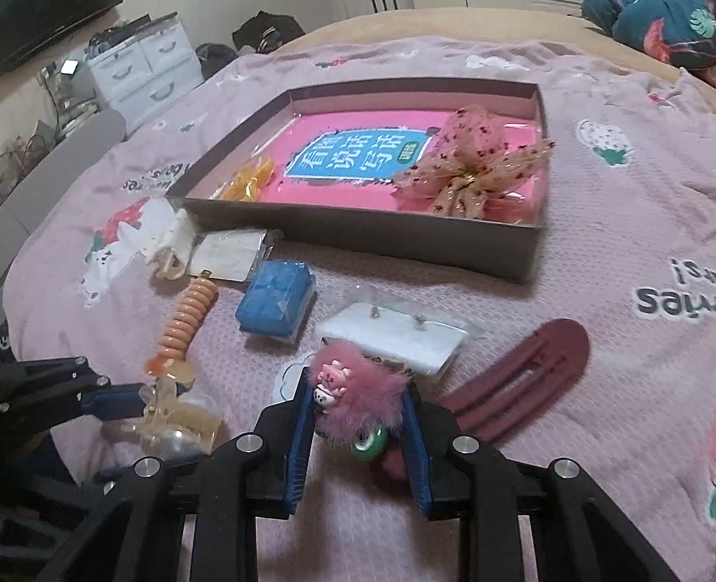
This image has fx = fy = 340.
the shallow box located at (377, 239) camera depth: 8 in
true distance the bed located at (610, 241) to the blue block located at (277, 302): 8 in
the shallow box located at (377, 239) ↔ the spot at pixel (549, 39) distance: 33 in
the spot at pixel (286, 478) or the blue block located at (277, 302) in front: The spot at pixel (286, 478)
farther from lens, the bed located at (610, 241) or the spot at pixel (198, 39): The spot at pixel (198, 39)
